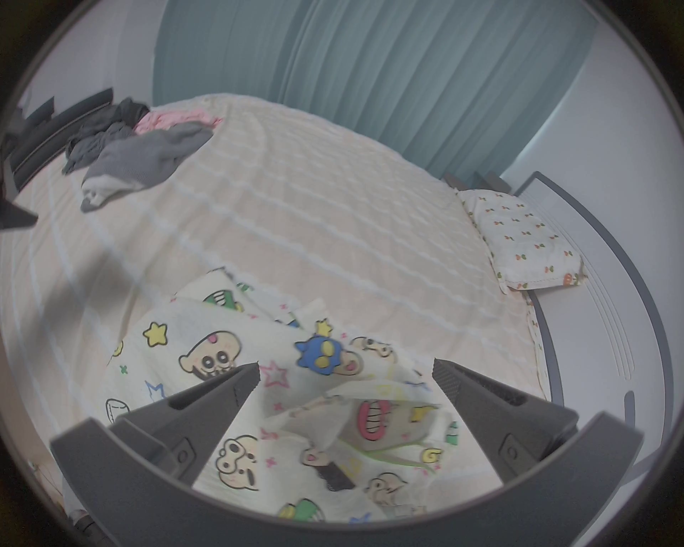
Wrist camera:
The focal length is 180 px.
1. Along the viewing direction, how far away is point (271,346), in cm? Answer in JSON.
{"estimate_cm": 14.3}
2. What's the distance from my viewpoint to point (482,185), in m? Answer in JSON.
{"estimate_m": 1.053}
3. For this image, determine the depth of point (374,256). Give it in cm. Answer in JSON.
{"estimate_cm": 31.1}
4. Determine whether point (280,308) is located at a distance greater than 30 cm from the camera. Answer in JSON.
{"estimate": false}
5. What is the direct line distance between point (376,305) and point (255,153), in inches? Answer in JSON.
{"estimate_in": 17.3}
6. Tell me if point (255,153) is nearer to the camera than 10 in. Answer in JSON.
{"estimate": false}
